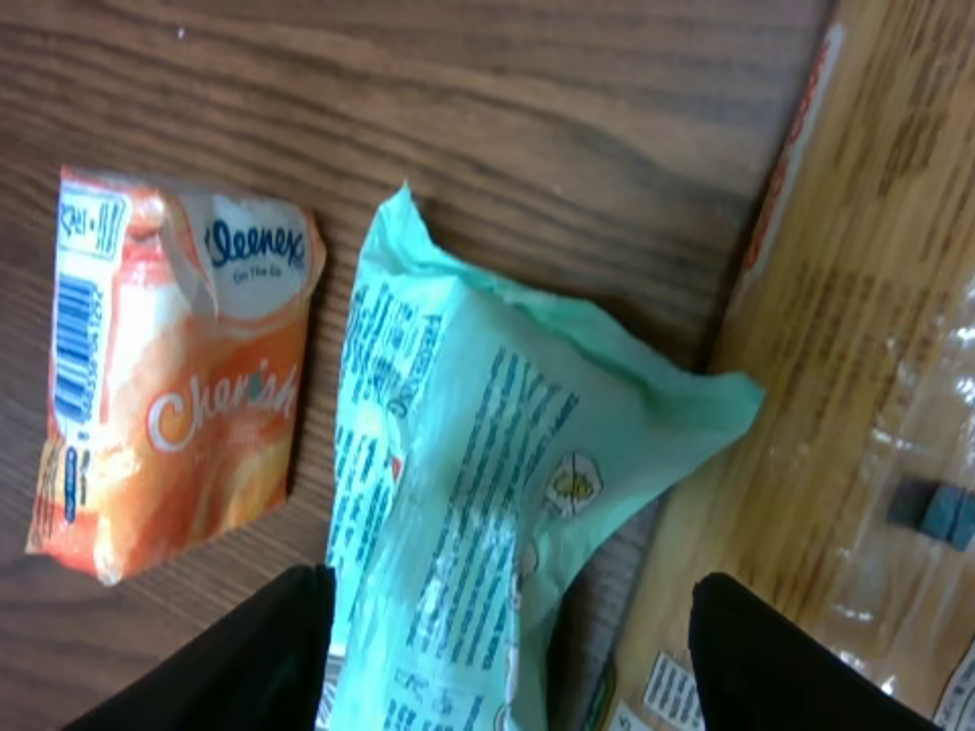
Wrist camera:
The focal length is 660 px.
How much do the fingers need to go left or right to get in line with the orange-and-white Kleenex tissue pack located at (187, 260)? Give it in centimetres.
5.8 cm to the left, roughly.
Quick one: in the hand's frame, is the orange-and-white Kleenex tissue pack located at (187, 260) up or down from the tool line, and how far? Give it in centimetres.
Move 3.9 cm up.
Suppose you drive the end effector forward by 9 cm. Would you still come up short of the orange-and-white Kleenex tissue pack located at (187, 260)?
Nope
